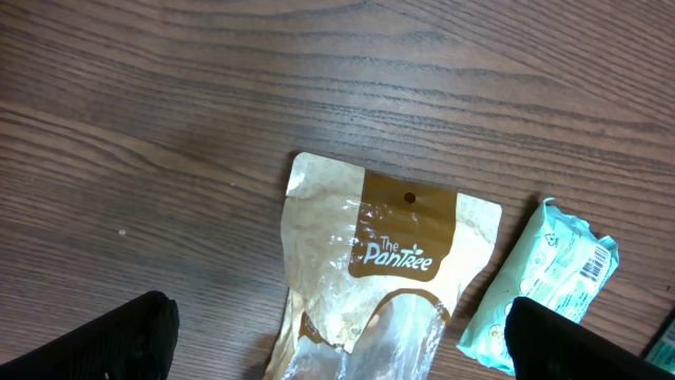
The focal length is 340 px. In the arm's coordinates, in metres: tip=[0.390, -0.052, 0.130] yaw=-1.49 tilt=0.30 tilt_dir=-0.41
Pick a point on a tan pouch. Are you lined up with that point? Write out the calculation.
Tan pouch: pixel (387, 238)
Spot straight below the gripper: (310, 214)
Error right in the image ≈ 0.046 m
Error up in the image ≈ -0.015 m
Image right, in the arm's axes = (cos(yaw), sin(yaw)) = (cos(-1.49), sin(-1.49)) = (0.081, -0.997)
Image up, in the arm's axes = (-sin(yaw), cos(yaw)) = (0.997, 0.081)
Move = error right × image right + error up × image up = 0.046 × (0.081, -0.997) + (-0.015) × (0.997, 0.081) = (-0.011, -0.047) m
Target = tip + move = (0.390, -0.052) + (-0.011, -0.047) = (0.379, -0.099) m
Length of the move = √((-0.011)² + (-0.047)²) = 0.048 m
Lined up (within 0.02 m)? 0.048 ≥ 0.02, so no
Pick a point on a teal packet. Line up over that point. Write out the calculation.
Teal packet: pixel (561, 264)
Spot straight below the gripper: (310, 214)
Error right in the image ≈ 0.173 m
Error up in the image ≈ -0.041 m
Image right, in the arm's axes = (cos(yaw), sin(yaw)) = (cos(-1.49), sin(-1.49)) = (0.081, -0.997)
Image up, in the arm's axes = (-sin(yaw), cos(yaw)) = (0.997, 0.081)
Move = error right × image right + error up × image up = 0.173 × (0.081, -0.997) + (-0.041) × (0.997, 0.081) = (-0.027, -0.176) m
Target = tip + move = (0.390, -0.052) + (-0.027, -0.176) = (0.363, -0.228) m
Length of the move = √((-0.027)² + (-0.176)²) = 0.178 m
Lined up already (within 0.02 m)? 0.178 ≥ 0.02, so no
